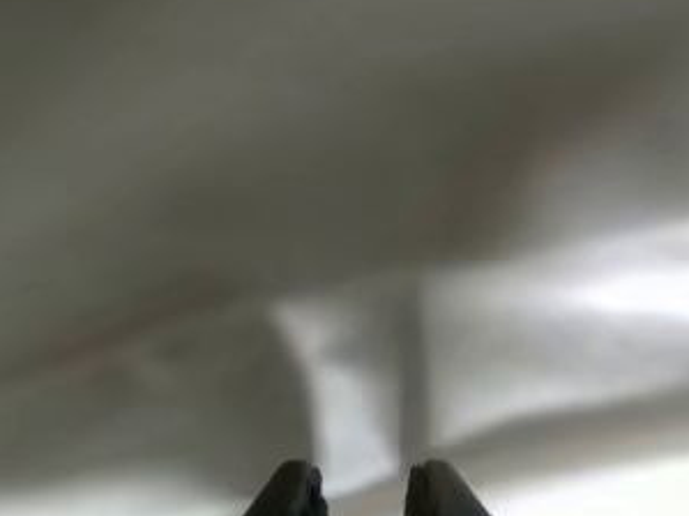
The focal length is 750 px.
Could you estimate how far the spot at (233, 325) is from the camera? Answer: The spot at (233, 325) sits about 9.4 cm away.
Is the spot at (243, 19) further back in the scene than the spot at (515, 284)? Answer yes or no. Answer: No
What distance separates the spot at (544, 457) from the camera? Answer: I'd say 11.3 cm.
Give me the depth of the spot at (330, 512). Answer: It's about 11.1 cm away.
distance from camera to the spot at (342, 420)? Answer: Close to 10.3 cm.
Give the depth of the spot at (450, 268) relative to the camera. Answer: The camera is 9.6 cm from the spot at (450, 268).
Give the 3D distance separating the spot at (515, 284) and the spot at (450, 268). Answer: It comes to 1.0 cm.
